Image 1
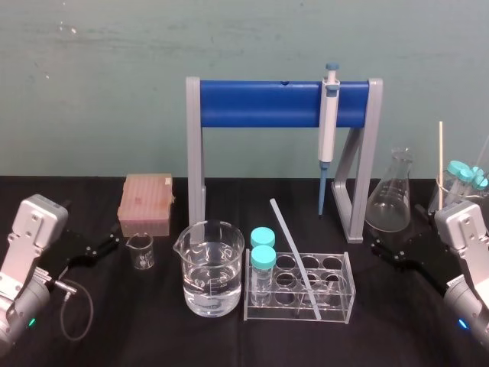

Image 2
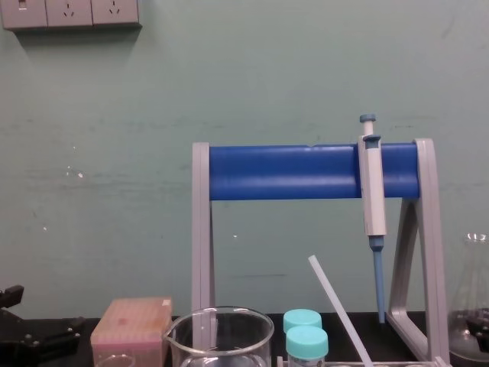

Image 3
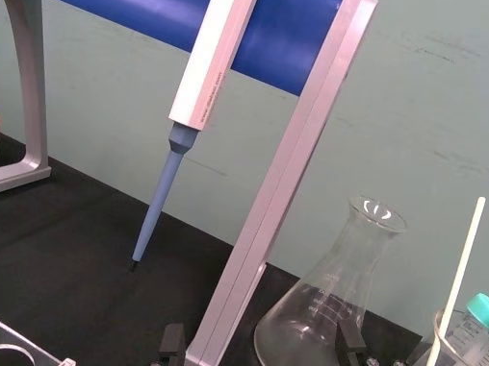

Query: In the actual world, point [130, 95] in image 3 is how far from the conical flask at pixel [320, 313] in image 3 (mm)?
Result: 603 millimetres
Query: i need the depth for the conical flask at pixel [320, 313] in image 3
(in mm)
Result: 264 millimetres
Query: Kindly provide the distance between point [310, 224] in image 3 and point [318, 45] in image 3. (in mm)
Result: 468 millimetres
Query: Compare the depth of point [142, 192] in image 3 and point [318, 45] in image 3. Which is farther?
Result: point [142, 192] in image 3
